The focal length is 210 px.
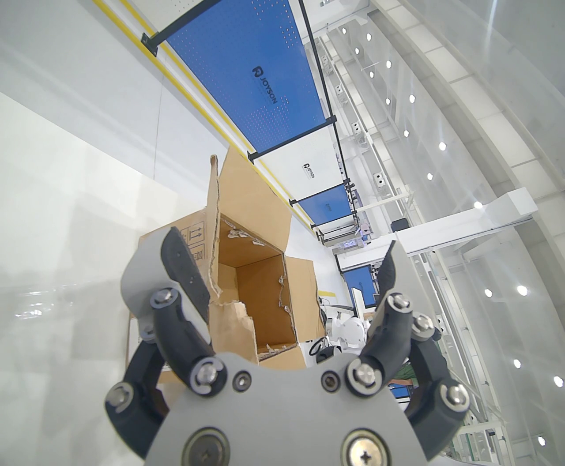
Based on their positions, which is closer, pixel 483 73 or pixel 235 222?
pixel 235 222

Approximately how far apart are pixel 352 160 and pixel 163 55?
297.26 inches

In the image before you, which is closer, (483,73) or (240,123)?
(240,123)

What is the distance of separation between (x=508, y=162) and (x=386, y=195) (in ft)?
11.198

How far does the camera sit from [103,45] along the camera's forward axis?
44.10 inches

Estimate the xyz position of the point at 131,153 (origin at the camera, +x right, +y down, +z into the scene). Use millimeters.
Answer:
(-866, -440, 1125)

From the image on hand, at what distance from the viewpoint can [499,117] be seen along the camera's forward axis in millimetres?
5398

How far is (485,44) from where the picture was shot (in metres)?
5.137

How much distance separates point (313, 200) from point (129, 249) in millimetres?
3607

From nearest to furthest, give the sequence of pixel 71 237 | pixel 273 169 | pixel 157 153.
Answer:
pixel 71 237
pixel 157 153
pixel 273 169

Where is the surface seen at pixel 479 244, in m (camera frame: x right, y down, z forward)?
(6.437, 0.401, 6.814)

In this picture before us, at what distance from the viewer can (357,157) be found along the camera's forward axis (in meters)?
8.148

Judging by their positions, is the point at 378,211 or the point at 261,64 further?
the point at 378,211

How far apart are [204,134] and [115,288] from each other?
1.944m

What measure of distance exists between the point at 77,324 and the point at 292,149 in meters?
2.689

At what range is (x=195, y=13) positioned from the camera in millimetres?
1350

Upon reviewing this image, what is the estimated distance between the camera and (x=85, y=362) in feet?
0.838

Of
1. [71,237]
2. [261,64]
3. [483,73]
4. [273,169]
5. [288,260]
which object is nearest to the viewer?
[71,237]

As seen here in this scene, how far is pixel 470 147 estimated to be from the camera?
6172 mm

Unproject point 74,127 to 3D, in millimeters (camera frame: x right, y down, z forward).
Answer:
(-950, -468, 870)

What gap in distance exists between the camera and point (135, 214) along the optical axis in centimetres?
38.9

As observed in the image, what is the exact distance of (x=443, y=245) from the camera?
241.14 inches

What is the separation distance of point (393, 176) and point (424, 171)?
3.458 ft
